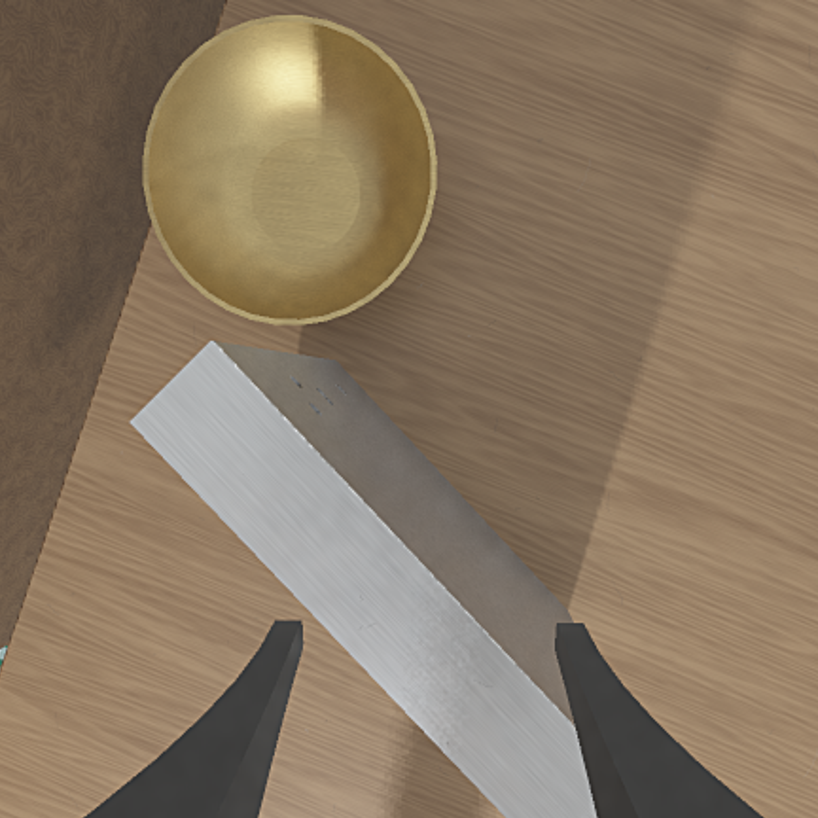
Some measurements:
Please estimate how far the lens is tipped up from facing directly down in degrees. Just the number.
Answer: 5
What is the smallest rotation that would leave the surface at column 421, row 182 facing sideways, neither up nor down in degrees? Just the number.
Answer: 29
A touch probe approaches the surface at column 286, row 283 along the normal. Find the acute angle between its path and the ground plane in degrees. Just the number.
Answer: 51
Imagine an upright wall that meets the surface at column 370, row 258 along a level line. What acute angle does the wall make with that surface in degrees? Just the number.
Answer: 48
